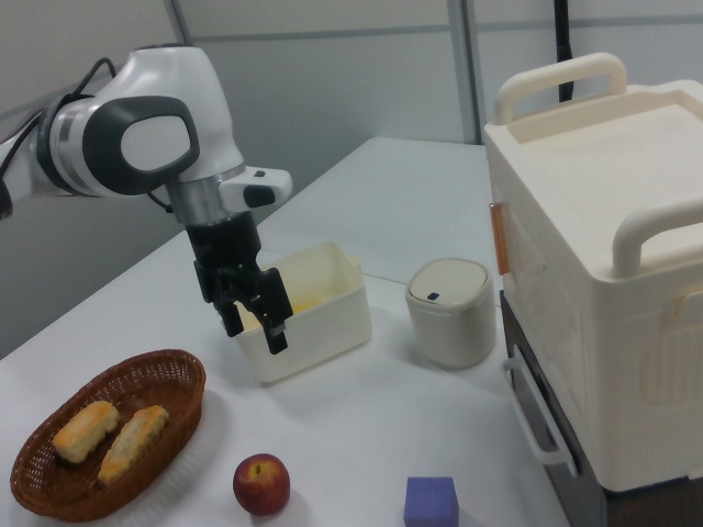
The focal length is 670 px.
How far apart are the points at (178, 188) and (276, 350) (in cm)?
21.2
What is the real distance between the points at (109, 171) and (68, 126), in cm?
6.1
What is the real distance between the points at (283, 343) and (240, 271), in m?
0.097
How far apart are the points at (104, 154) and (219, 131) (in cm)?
12.8
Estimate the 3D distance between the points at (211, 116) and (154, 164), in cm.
8.9
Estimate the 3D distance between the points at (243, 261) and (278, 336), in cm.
9.4
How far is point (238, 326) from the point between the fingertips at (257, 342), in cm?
4.5
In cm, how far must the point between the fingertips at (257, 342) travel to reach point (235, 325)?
4.5
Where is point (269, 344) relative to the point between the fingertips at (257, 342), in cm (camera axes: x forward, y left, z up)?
-4.7, -2.0, 0.3
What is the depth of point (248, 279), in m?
0.733
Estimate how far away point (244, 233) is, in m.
0.727
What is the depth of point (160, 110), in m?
0.621
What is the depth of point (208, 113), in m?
0.670
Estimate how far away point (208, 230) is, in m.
0.718
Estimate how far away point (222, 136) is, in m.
0.690
